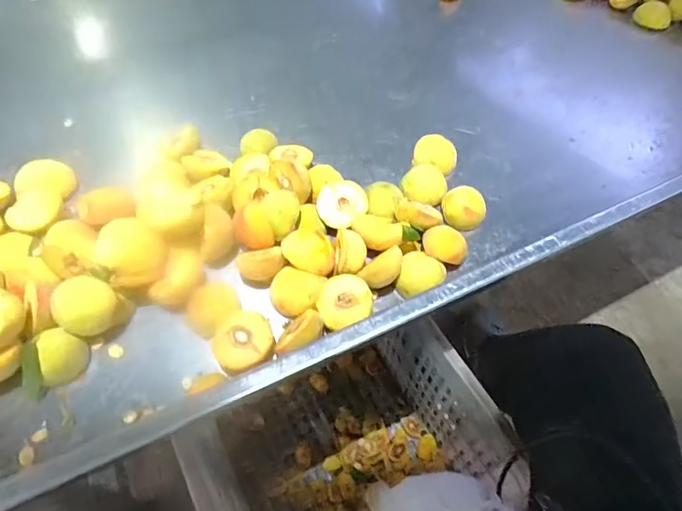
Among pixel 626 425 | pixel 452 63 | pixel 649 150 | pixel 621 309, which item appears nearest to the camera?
pixel 626 425

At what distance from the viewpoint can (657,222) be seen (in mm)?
1072

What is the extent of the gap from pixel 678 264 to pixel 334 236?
0.961m

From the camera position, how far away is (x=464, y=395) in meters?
0.610

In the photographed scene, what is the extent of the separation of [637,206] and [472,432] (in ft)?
1.226

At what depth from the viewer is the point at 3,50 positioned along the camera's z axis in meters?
0.768

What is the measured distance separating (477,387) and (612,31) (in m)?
0.732

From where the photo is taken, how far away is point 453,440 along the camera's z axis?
73.0cm

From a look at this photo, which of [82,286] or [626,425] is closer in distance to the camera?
[626,425]

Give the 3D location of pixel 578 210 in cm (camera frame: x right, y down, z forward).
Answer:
(32.2, -6.1, 60.2)

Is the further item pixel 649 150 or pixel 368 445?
pixel 368 445

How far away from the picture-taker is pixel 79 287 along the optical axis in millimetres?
463

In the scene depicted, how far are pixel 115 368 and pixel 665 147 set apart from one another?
794 mm

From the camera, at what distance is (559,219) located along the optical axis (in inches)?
23.24

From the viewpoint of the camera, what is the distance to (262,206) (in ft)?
1.798

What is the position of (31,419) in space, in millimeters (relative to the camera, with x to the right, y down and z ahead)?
(-304, 162, 466)

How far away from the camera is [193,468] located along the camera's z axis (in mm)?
543

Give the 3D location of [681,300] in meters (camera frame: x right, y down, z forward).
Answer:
(0.781, 0.103, 1.003)

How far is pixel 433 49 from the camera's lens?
2.555 ft

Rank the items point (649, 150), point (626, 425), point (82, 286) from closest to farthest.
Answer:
point (626, 425)
point (82, 286)
point (649, 150)

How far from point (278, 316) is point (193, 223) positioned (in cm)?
14.0

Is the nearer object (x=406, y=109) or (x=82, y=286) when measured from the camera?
(x=82, y=286)

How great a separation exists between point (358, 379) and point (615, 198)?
531 mm
